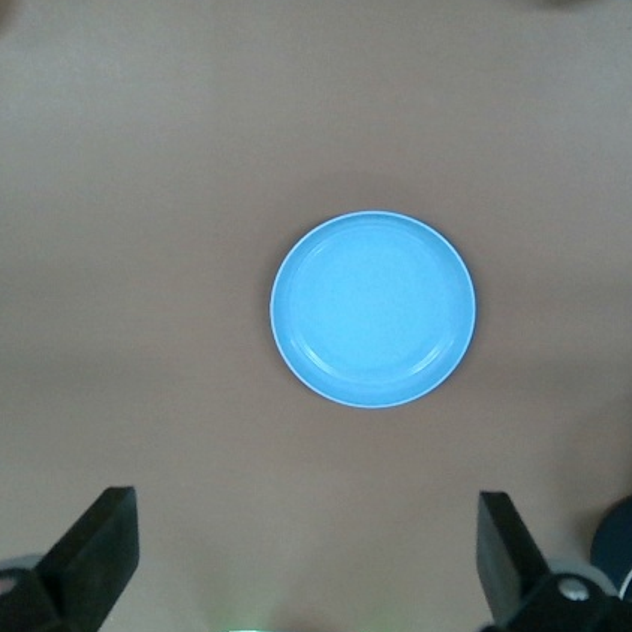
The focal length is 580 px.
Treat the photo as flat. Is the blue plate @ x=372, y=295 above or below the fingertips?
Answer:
Above.
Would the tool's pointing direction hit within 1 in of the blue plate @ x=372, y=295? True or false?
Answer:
False.
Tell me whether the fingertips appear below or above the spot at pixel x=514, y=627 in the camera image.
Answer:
Above.
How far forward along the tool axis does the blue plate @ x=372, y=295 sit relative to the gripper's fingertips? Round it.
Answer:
0.42 m.
